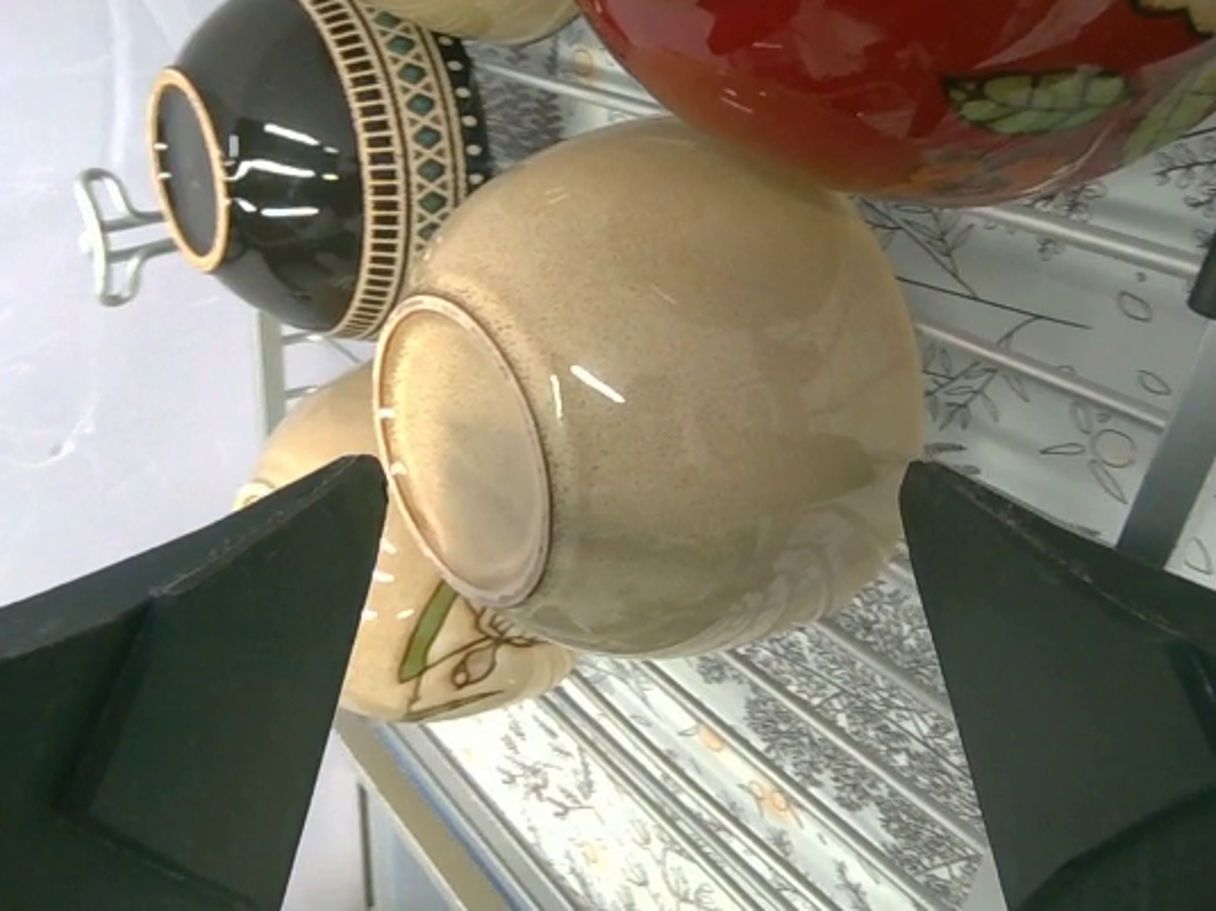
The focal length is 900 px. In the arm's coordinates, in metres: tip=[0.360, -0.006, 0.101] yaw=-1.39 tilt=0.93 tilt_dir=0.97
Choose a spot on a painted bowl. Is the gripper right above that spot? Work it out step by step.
Painted bowl: at (651, 366)
Spot straight below the gripper: (642, 481)
Offset right in the image ~ 0.006 m
Offset up in the image ~ 0.022 m
Image right, in the arm's axes = (cos(yaw), sin(yaw)) = (cos(-1.39), sin(-1.39)) = (0.180, -0.984)
Image up, in the arm's axes = (-sin(yaw), cos(yaw)) = (0.984, 0.180)
Move = offset right * image right + offset up * image up = 0.006 * (0.180, -0.984) + 0.022 * (0.984, 0.180) = (0.023, -0.002) m
Goal = tip + move = (0.360, -0.006) + (0.023, -0.002) = (0.383, -0.008) m
Distance to move = sqrt(0.023**2 + (-0.002)**2) = 0.023 m
Lined up (within 0.02 m)? 0.023 >= 0.02, so no
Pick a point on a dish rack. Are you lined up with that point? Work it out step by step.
Dish rack: at (783, 773)
Spot straight below the gripper: (642, 481)
Offset right in the image ~ -0.032 m, ignoring height (the point only appears right of the landing spot because of the viewpoint)
Offset up in the image ~ -0.134 m
Image right, in the arm's axes = (cos(yaw), sin(yaw)) = (cos(-1.39), sin(-1.39)) = (0.180, -0.984)
Image up, in the arm's axes = (-sin(yaw), cos(yaw)) = (0.984, 0.180)
Move = offset right * image right + offset up * image up = -0.032 * (0.180, -0.984) + (-0.134) * (0.984, 0.180) = (-0.138, 0.007) m
Goal = tip + move = (0.360, -0.006) + (-0.138, 0.007) = (0.222, 0.001) m
Distance to move = sqrt((-0.138)**2 + 0.007**2) = 0.138 m
Lined up (within 0.02 m)? 0.138 >= 0.02, so no
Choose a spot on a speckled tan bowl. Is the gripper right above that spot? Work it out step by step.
Speckled tan bowl: at (432, 655)
Spot straight below the gripper: (642, 481)
Offset right in the image ~ -0.079 m
Offset up in the image ~ -0.071 m
Image right, in the arm's axes = (cos(yaw), sin(yaw)) = (cos(-1.39), sin(-1.39)) = (0.180, -0.984)
Image up, in the arm's axes = (-sin(yaw), cos(yaw)) = (0.984, 0.180)
Move = offset right * image right + offset up * image up = -0.079 * (0.180, -0.984) + (-0.071) * (0.984, 0.180) = (-0.084, 0.065) m
Goal = tip + move = (0.360, -0.006) + (-0.084, 0.065) = (0.276, 0.059) m
Distance to move = sqrt((-0.084)**2 + 0.065**2) = 0.106 m
Lined up (within 0.02 m)? 0.106 >= 0.02, so no
